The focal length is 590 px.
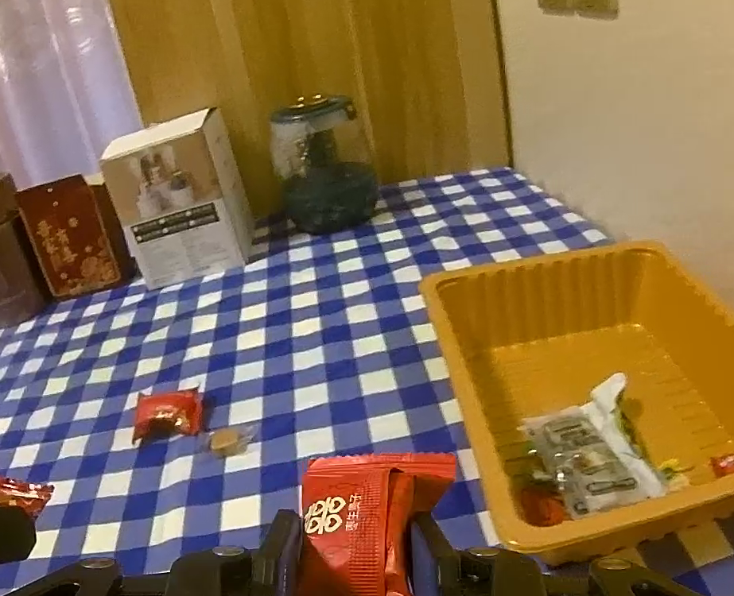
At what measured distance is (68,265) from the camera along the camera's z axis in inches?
28.59

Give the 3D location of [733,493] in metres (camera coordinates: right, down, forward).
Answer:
(0.183, 0.090, 0.242)

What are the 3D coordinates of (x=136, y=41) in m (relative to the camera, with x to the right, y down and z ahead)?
(-0.302, -0.354, 0.706)

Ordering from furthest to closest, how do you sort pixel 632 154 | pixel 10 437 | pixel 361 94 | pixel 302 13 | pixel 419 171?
1. pixel 419 171
2. pixel 361 94
3. pixel 302 13
4. pixel 632 154
5. pixel 10 437

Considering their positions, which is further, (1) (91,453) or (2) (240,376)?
(2) (240,376)

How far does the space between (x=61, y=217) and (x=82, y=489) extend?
1.347 feet

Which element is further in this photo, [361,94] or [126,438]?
[361,94]

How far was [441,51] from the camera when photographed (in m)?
0.790

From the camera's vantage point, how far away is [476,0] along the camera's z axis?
0.762m

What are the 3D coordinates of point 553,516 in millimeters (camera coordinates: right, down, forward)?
(108, 122, 312)

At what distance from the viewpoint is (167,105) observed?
75.6 cm

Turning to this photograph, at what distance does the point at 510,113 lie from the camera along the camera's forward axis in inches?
33.27

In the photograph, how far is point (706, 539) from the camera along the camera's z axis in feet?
0.933

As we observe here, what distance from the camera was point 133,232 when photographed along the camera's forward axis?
27.23 inches

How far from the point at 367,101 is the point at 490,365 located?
485 millimetres

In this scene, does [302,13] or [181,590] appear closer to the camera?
[181,590]

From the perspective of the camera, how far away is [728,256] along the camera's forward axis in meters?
0.431

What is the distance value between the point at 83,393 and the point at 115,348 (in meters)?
0.079

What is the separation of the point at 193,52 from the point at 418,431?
594mm

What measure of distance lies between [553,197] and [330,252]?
30.0cm

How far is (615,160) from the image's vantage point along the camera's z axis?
0.589m

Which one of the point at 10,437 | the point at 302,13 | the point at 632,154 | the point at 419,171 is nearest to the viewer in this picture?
the point at 10,437

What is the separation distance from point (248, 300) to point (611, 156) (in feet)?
1.398
